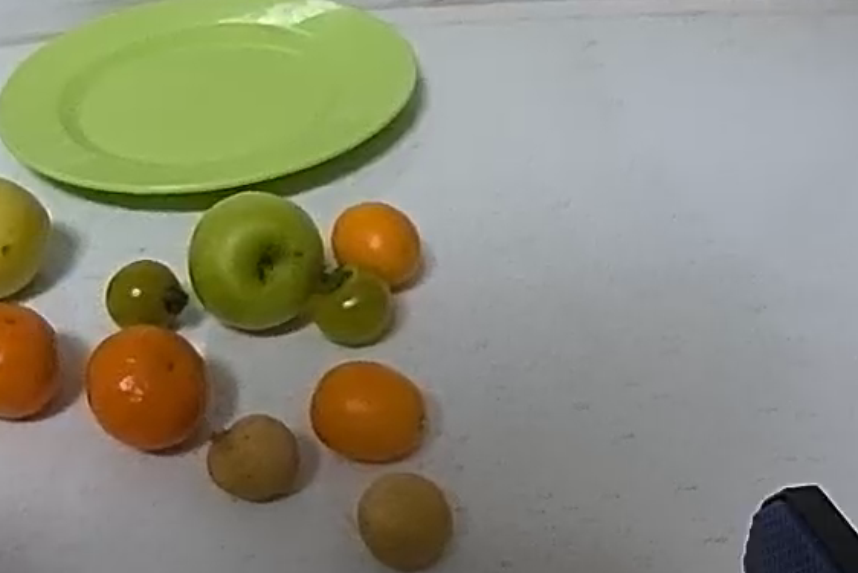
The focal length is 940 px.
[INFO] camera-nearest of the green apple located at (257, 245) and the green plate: The green apple.
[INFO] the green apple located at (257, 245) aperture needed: 5 centimeters.
